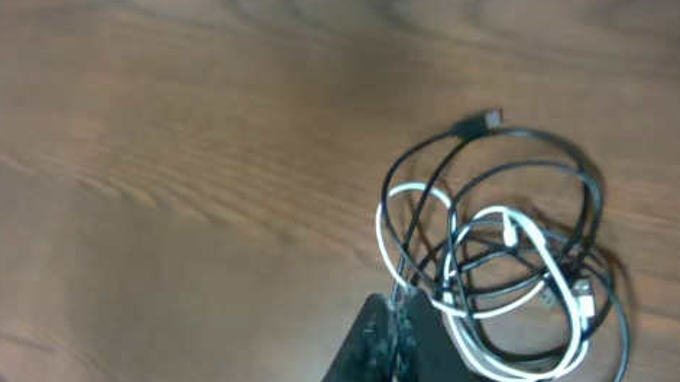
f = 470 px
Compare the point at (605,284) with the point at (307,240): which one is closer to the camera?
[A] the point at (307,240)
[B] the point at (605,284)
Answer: B
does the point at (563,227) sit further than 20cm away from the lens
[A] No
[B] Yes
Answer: B
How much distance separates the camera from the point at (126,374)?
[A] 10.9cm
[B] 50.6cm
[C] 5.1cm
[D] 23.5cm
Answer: B
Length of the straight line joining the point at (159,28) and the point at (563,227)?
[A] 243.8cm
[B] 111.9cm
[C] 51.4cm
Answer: C
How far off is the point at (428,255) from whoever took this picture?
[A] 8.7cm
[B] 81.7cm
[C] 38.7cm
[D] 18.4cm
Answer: C
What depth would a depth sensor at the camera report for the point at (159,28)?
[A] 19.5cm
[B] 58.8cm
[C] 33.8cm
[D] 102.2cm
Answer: B
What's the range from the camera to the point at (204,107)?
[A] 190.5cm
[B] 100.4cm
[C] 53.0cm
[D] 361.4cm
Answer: C
